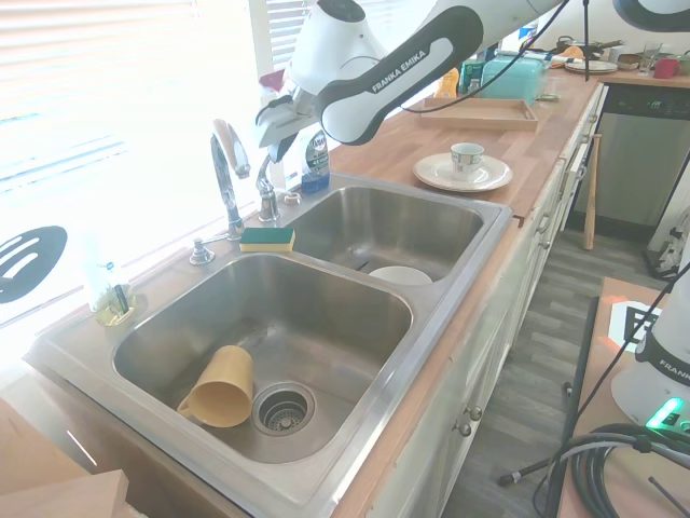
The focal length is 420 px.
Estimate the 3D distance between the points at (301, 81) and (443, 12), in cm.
25.5
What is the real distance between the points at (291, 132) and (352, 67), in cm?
20.0
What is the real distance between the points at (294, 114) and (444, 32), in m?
0.31
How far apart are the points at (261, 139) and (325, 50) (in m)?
0.18
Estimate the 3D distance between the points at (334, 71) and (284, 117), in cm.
11.7
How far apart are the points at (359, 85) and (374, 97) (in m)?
0.03
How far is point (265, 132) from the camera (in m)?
0.71
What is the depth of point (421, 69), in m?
0.53
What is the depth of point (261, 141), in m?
0.73
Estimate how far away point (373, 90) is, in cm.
56.4
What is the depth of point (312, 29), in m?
0.61
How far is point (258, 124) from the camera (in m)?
0.71
